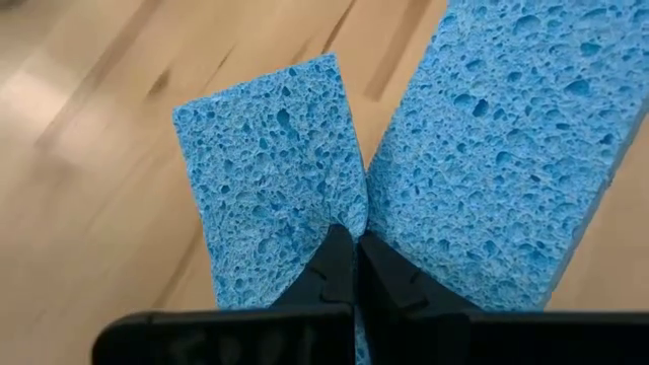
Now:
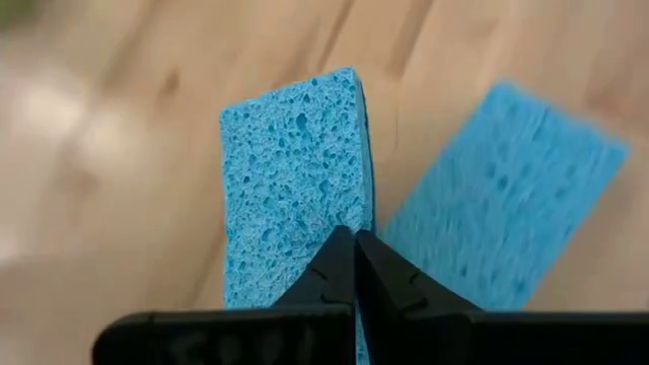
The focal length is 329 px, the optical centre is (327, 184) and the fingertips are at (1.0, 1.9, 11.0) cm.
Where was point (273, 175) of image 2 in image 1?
[259, 181]
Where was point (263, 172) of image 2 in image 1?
[245, 179]
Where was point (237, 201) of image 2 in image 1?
[218, 213]
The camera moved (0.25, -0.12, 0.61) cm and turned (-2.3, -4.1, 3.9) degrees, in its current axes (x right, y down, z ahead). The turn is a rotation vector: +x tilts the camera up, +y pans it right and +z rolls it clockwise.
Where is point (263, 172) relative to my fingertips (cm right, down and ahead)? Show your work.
In image 1: (245, 179)
Lens distortion: small
With the camera's turn undone = (245, 179) rotated by (2.3, 4.1, -3.9) degrees = (269, 171)
Disparity in x = 269 - 263 = 6 px, too small to triangulate
Depth by eye ≈ 12.7 cm
Right of the camera = (x - centre x) · depth / focal length = (263 - 327) · 12.7 / 329 = -2.5 cm
Down from the camera = (y - centre y) · depth / focal length = (172 - 184) · 12.7 / 329 = -0.5 cm
Offset = (right, down, depth) - fingertips = (-2.5, -0.5, 12.7) - (1.0, 1.9, 11.0) = (-3.5, -2.4, 1.7) cm
Between the fingers? no
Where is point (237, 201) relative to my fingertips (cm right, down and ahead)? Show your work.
In image 1: (218, 213)
Lens distortion: small, but there's too little parallax to triangulate reliably
Depth by eye ≈ 12.9 cm
Right of the camera = (x - centre x) · depth / focal length = (237 - 327) · 12.9 / 329 = -3.5 cm
Down from the camera = (y - centre y) · depth / focal length = (201 - 184) · 12.9 / 329 = 0.7 cm
Offset = (right, down, depth) - fingertips = (-3.5, 0.7, 12.9) - (1.0, 1.9, 11.0) = (-4.5, -1.2, 1.9) cm
Between the fingers? no
